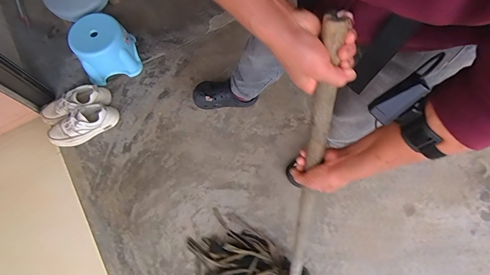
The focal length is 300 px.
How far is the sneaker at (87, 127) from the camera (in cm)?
117.9
